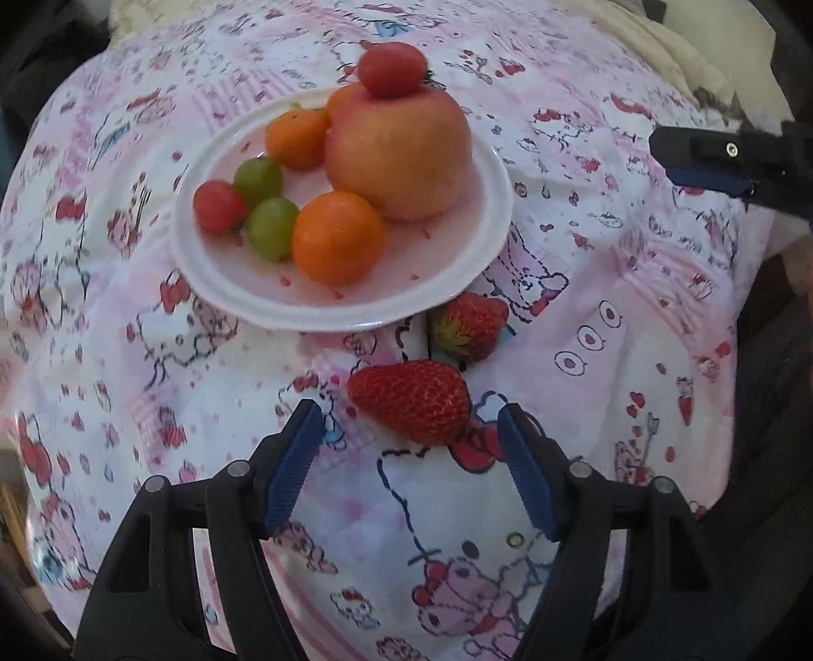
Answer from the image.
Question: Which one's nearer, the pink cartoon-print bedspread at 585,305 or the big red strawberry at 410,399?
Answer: The big red strawberry.

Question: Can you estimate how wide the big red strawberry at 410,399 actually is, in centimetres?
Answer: About 3 cm.

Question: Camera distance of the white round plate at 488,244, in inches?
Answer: About 6 in.

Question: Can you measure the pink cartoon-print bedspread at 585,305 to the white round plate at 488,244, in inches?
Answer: About 3 in.

